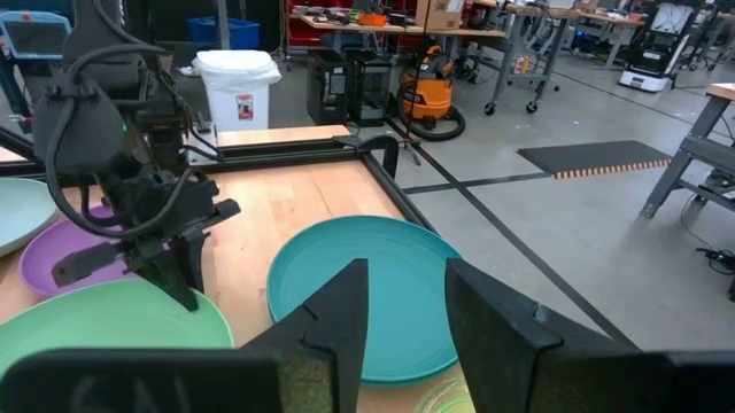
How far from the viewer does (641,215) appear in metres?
2.39

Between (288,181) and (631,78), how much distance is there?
18.817 ft

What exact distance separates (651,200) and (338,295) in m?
2.92

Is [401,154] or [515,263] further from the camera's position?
[401,154]

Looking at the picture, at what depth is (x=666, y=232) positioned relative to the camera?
2.25m

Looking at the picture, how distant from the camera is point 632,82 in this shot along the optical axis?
4.88 meters

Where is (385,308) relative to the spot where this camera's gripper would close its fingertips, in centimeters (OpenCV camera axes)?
(0.8, 9.8, 32.6)

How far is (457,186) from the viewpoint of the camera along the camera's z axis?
248.0cm

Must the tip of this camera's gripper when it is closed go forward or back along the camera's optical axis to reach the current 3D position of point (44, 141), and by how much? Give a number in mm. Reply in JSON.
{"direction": "forward", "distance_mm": 175}

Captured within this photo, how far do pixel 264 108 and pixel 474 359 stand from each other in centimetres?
255.7

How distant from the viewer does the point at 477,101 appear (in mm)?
3980

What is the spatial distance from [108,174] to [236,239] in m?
0.21

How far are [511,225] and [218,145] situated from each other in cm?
182.7

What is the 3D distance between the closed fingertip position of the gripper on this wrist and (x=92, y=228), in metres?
0.32

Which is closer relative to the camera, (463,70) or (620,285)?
(620,285)

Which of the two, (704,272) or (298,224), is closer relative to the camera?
(298,224)

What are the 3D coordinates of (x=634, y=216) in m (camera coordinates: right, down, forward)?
(1.713, 0.045, 2.371)

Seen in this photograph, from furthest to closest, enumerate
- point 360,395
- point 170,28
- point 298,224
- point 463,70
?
point 463,70 → point 170,28 → point 298,224 → point 360,395

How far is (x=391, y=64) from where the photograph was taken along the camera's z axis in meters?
3.02

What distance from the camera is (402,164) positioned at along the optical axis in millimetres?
2668

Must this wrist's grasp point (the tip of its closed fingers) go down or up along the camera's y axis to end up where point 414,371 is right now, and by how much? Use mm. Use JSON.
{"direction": "down", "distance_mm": 142}

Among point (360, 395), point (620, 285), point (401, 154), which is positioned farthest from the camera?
point (401, 154)

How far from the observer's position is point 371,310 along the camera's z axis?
1.413 feet

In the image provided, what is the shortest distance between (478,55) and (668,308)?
3064 millimetres

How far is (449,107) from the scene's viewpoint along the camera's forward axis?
3451 millimetres

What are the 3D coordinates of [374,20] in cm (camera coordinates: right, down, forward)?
(4.7, -152.2, 296.6)

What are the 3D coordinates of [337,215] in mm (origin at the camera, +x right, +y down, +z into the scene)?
(-53, 10, 615)
